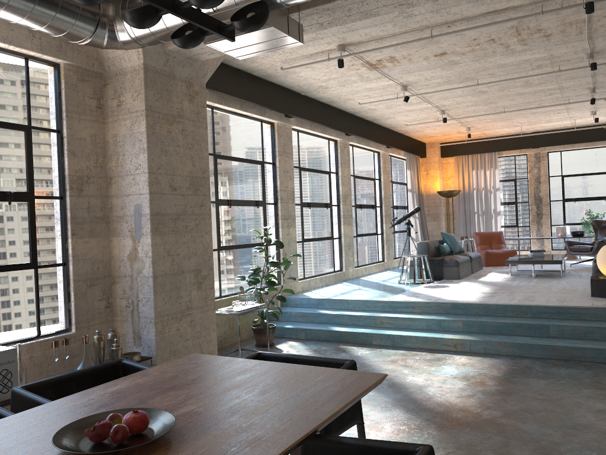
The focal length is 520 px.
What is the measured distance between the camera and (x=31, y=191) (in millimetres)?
4675

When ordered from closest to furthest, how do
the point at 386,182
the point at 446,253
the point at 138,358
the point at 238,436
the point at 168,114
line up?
the point at 238,436 < the point at 138,358 < the point at 168,114 < the point at 446,253 < the point at 386,182

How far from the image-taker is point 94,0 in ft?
7.11

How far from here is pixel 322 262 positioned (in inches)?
373

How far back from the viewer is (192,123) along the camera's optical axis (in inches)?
221

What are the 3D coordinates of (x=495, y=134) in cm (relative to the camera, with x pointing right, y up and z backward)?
(493, 238, -1343)

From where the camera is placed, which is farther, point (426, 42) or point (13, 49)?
point (426, 42)

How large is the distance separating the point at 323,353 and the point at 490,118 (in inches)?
292

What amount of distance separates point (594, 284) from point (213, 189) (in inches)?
198

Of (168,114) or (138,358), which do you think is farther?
(168,114)

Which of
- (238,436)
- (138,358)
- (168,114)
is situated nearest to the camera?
(238,436)

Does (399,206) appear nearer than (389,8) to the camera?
No

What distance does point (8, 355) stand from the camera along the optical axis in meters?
3.87

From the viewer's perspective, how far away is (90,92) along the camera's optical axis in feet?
17.0

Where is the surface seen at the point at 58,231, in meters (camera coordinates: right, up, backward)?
(-2.28, -0.04, -4.90)

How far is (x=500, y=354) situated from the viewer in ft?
19.1

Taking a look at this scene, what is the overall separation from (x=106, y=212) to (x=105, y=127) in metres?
0.86

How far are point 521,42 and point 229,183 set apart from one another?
4108mm

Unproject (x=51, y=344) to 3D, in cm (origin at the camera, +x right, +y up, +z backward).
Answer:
(-208, -97, -435)

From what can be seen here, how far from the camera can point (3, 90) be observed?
4.50 meters

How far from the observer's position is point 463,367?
5.42 metres

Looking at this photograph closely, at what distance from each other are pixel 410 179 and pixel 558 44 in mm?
6914

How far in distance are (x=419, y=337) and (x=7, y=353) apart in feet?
14.2
